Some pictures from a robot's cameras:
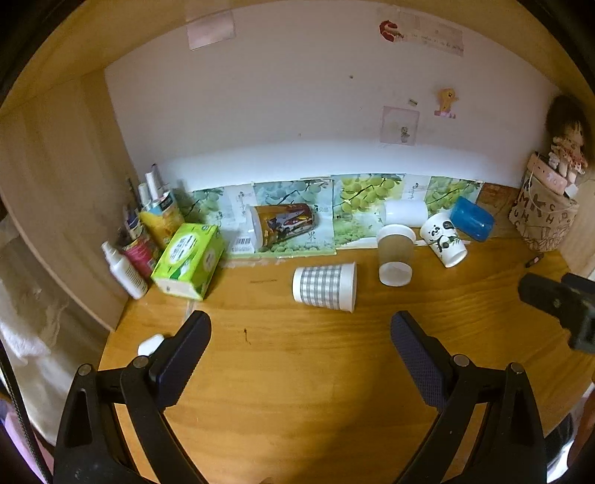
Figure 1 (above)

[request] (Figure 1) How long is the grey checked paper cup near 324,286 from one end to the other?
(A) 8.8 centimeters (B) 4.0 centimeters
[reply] (A)
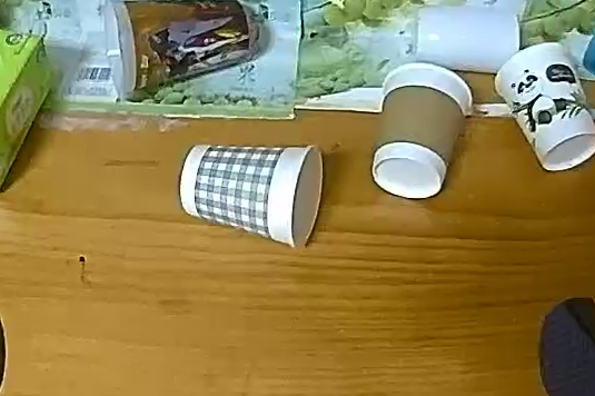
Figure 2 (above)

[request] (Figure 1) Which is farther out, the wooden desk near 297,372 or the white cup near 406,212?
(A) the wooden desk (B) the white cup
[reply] (B)
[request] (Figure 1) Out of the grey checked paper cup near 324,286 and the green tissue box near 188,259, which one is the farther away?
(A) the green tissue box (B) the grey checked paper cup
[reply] (A)
